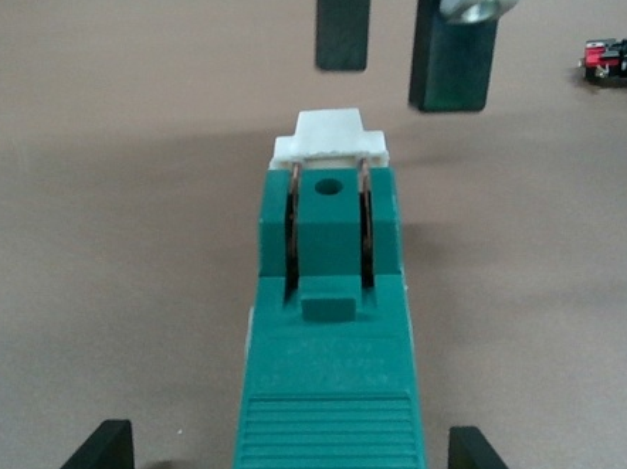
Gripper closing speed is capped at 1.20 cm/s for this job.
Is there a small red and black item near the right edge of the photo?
Yes, there is.
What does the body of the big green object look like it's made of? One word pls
Plastic
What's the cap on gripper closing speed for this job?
The gripper closing speed is capped at 1.20 cm/s.
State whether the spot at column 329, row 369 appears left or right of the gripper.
In the photo, the spot at column 329, row 369 is found to the right of the gripper.
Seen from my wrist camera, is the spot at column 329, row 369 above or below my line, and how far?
The gripper's vertical error to the spot at column 329, row 369, expressed in its own frame, is 35 mm up.
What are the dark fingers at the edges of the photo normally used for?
Gripping objects
